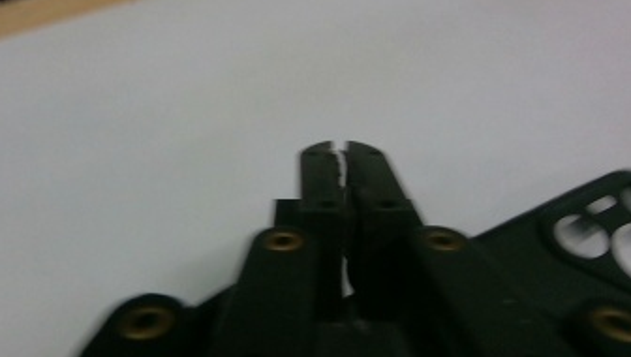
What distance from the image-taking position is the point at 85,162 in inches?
7.65

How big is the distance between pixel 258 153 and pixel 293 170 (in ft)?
0.067

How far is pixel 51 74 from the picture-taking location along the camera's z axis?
0.771ft

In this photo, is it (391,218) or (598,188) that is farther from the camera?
(598,188)

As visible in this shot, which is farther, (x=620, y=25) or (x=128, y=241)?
(x=620, y=25)

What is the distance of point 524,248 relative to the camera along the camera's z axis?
153 millimetres

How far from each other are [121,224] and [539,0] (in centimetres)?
28.8

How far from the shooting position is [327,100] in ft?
0.712

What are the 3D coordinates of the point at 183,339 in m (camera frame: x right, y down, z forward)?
(-0.019, 0.022, 0.057)

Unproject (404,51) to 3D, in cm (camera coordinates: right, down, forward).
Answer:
(5.3, -7.5, 24.0)

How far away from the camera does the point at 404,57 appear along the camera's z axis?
237 mm

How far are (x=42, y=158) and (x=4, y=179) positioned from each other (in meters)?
0.018

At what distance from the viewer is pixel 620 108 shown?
21.0 centimetres

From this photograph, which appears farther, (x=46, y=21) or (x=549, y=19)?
(x=46, y=21)

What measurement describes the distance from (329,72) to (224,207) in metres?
0.102

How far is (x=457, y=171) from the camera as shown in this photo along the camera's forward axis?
18.7cm

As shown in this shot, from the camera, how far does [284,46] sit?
0.808 feet
